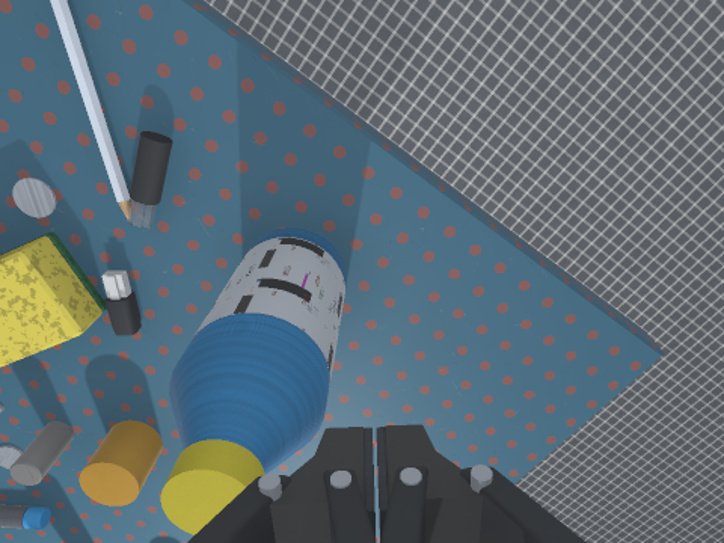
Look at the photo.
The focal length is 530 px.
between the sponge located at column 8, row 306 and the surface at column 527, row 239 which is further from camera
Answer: Of the sponge located at column 8, row 306 and the surface at column 527, row 239, the more remote from the camera is the surface at column 527, row 239.
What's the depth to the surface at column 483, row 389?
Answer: The z-distance from the camera to the surface at column 483, row 389 is 351 millimetres.
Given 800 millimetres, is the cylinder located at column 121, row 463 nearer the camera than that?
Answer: yes
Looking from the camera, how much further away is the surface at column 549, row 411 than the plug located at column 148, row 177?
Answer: Measured from the camera, the surface at column 549, row 411 sits behind the plug located at column 148, row 177 by 69 millimetres.
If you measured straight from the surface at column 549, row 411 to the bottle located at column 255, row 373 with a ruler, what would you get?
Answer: Measured point to point, the surface at column 549, row 411 and the bottle located at column 255, row 373 are 238 millimetres apart.
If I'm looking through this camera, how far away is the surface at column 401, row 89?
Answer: The camera sees the surface at column 401, row 89 at a depth of 1091 millimetres.
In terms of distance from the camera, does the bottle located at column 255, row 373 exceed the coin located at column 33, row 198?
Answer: no
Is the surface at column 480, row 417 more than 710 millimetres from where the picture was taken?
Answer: no
